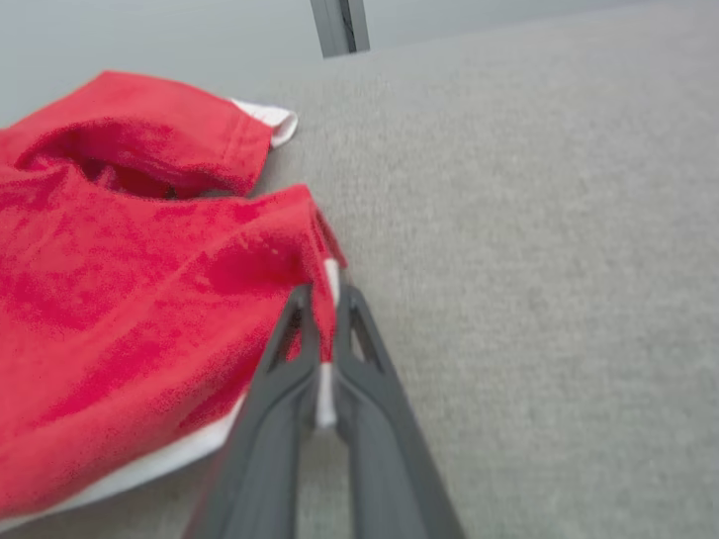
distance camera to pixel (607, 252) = 16.0 centimeters
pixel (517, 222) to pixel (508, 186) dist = 2.2 centimeters
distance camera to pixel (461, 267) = 16.5 centimeters
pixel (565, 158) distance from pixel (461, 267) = 7.4 centimeters
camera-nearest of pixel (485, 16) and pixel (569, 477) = pixel (569, 477)
